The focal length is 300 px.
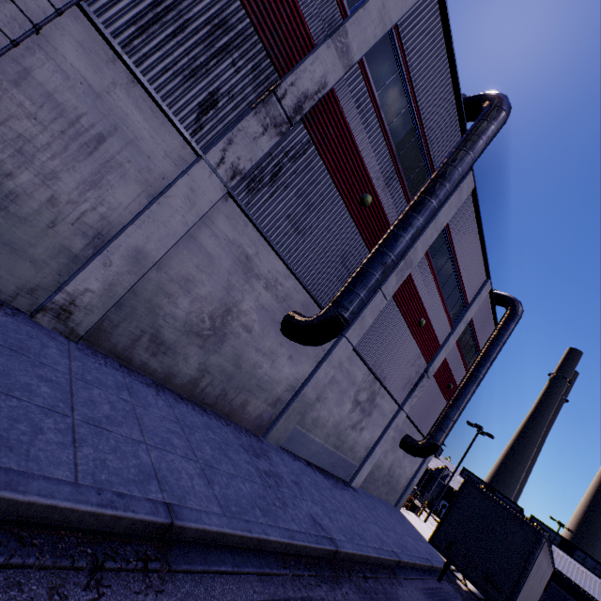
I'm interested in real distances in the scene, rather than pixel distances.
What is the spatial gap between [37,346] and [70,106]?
4.40 metres

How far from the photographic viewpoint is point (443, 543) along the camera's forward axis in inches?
428

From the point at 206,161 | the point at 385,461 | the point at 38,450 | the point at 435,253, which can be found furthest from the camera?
the point at 385,461

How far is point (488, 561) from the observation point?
32.9ft

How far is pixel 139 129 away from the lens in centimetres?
626

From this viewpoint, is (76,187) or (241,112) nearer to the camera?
(76,187)

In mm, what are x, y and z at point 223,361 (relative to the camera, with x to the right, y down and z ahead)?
(-2363, 1847, 9164)

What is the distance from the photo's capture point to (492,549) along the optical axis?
399 inches

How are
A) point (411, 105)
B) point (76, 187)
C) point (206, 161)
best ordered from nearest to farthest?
point (76, 187) → point (206, 161) → point (411, 105)

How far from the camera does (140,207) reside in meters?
6.68

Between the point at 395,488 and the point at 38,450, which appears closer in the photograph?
the point at 38,450

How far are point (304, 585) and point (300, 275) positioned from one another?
7.51m

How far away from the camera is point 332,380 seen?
41.8 ft

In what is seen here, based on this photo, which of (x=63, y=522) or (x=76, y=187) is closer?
(x=63, y=522)

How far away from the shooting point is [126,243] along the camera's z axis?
6539 millimetres

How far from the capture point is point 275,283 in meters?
9.48

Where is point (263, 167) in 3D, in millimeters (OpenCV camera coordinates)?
(-1003, -3593, 8125)

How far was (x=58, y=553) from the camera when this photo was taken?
277 centimetres

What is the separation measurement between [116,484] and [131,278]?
14.5 ft

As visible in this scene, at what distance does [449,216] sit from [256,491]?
44.6ft

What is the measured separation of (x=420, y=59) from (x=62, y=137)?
11.1 meters

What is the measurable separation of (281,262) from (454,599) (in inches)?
590

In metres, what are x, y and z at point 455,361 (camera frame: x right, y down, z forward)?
(10.49, 4.09, 20.28)
